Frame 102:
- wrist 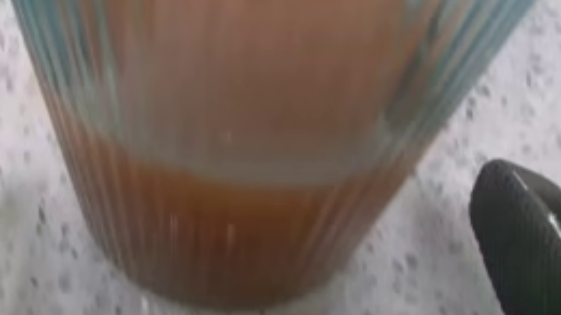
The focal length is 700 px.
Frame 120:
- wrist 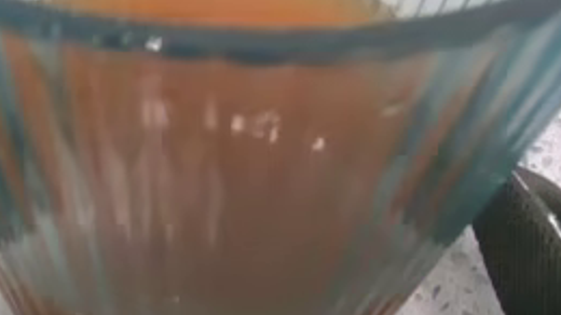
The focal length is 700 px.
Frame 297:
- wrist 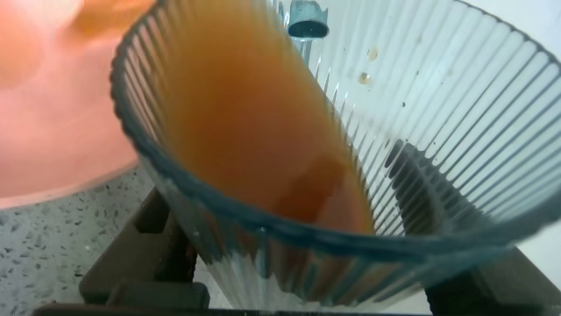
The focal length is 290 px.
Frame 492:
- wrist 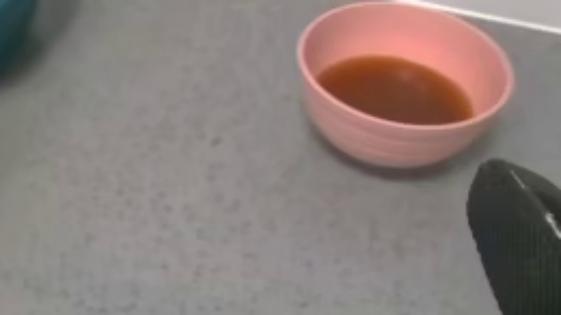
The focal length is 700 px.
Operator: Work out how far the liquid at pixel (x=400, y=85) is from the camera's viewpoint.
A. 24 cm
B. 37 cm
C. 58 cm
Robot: C
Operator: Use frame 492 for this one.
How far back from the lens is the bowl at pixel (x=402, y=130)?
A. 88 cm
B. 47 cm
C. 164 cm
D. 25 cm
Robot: B
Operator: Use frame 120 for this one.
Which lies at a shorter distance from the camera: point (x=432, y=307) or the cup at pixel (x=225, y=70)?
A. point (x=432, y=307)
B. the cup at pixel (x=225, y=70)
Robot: B
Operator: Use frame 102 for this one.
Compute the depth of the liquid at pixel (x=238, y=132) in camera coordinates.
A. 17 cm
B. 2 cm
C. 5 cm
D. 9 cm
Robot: D
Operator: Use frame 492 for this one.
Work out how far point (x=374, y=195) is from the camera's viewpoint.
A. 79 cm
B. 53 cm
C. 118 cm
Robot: B
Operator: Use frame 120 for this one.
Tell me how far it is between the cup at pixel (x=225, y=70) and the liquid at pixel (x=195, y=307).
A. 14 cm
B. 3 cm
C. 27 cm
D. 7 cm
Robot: B
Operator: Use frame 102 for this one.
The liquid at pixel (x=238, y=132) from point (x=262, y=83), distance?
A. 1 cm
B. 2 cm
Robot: A
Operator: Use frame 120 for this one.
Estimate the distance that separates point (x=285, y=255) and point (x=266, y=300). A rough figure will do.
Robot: 1 cm
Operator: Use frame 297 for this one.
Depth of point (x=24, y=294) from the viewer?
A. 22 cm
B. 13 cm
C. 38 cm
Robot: B
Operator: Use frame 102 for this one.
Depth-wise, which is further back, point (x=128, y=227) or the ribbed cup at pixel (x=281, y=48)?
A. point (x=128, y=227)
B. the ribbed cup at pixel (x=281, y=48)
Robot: A
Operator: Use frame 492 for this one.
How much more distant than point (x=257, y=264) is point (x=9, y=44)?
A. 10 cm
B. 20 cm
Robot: A
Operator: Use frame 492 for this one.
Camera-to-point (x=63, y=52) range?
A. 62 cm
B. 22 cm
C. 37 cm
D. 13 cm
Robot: A
